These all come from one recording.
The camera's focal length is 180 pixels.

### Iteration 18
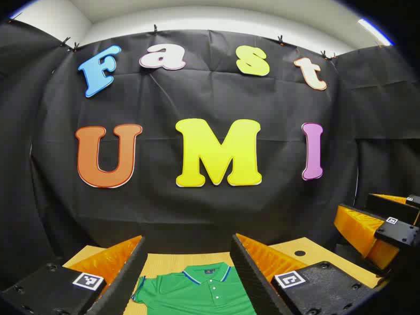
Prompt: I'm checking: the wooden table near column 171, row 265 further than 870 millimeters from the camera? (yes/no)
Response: no


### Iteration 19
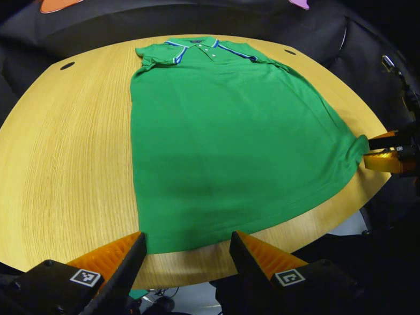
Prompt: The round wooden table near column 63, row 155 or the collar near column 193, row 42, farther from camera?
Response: collar

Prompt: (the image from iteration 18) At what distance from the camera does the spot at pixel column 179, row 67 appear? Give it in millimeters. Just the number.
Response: 657


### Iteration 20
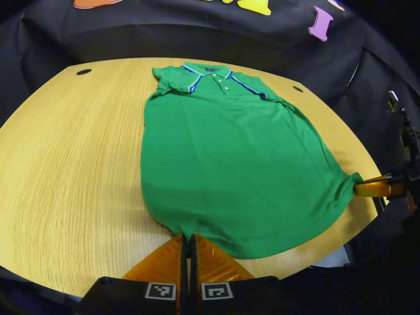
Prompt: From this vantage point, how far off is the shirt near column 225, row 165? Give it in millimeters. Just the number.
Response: 231

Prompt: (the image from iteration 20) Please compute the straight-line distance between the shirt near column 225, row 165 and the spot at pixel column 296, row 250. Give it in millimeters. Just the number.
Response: 165

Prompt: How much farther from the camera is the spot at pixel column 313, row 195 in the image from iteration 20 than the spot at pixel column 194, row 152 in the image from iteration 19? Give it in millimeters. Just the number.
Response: 38

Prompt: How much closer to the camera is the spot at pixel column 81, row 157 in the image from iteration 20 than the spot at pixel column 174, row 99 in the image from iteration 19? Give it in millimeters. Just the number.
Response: 47

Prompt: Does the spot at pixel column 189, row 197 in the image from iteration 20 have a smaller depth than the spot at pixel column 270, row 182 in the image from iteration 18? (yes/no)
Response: yes

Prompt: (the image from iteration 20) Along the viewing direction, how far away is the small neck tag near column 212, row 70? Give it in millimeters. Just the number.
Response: 472

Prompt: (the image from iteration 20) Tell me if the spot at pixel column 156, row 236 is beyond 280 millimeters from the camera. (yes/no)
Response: no

